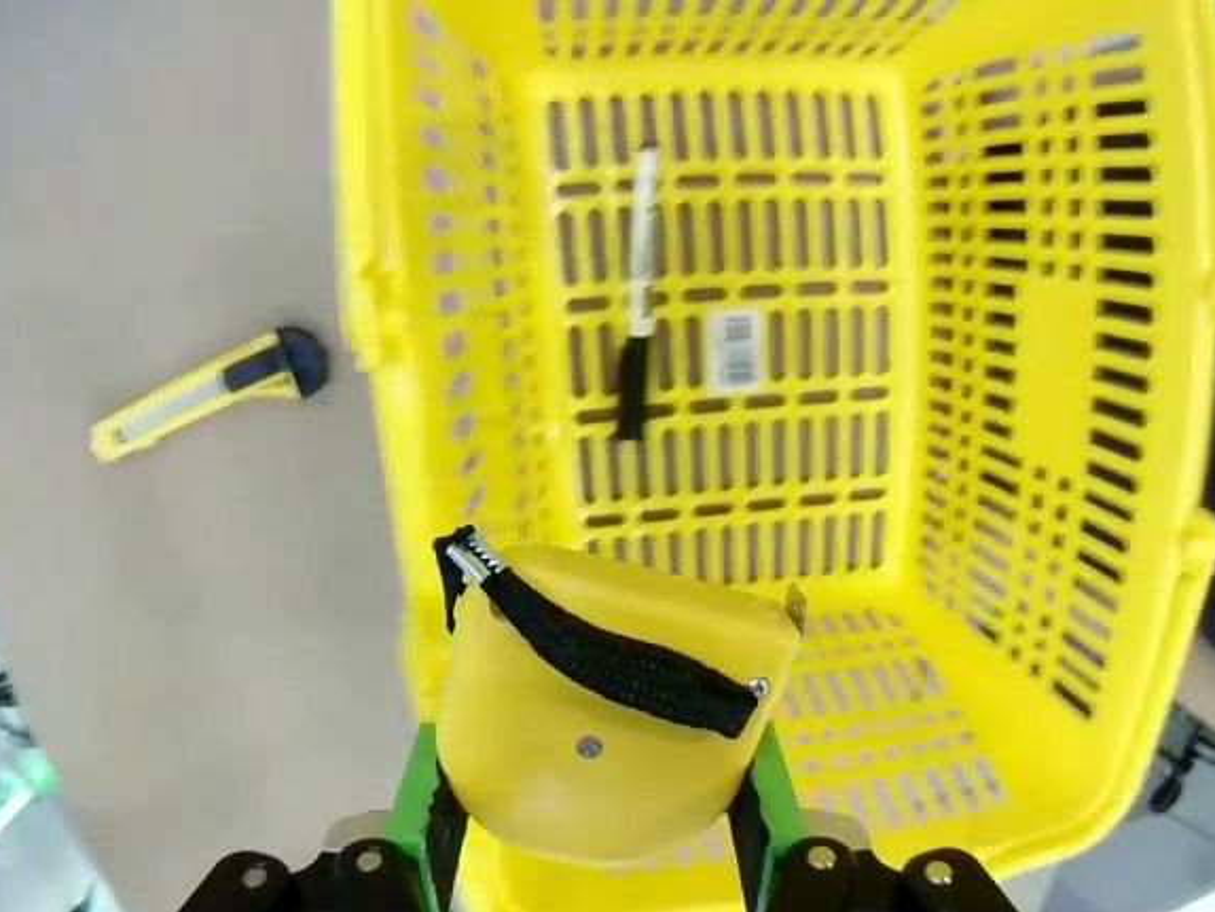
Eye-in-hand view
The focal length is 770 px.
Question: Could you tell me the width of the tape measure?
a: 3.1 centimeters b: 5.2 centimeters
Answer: b

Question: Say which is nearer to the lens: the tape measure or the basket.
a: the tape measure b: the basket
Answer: a

